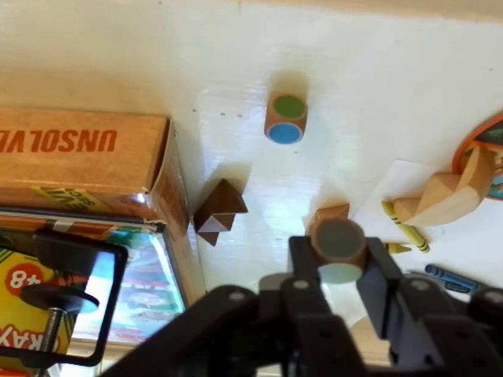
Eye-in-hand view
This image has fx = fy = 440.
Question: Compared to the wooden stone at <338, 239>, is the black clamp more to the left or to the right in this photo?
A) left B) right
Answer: A

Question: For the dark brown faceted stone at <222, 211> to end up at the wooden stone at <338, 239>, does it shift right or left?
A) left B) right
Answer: B

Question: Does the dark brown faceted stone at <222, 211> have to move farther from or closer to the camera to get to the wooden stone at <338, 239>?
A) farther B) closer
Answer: B

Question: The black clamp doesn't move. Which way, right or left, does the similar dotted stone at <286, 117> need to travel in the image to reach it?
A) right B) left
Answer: B

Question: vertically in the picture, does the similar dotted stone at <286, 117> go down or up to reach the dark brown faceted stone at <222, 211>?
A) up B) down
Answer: B

